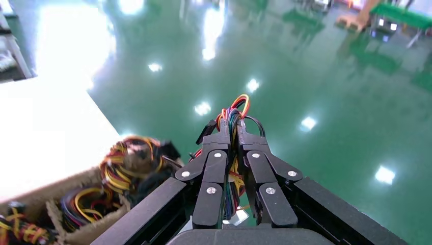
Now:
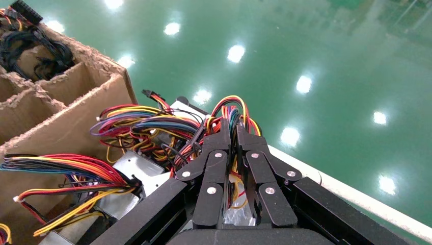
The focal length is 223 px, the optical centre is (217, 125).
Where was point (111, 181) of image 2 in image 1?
out of view
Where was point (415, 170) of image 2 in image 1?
out of view
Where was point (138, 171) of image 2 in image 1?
out of view
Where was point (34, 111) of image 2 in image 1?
out of view
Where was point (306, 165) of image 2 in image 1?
out of view
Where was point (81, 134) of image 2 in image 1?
out of view
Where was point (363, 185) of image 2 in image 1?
out of view
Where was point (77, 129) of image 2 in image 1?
out of view
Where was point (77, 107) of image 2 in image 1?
out of view
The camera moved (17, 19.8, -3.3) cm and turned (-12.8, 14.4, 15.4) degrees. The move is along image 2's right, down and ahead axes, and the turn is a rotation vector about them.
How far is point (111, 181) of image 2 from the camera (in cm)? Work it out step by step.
Match in image 1: out of view, so can't triangulate
Depth ≈ 26.3 cm
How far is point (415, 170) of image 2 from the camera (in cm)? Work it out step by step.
Match in image 1: out of view, so can't triangulate
Depth ≈ 51.3 cm
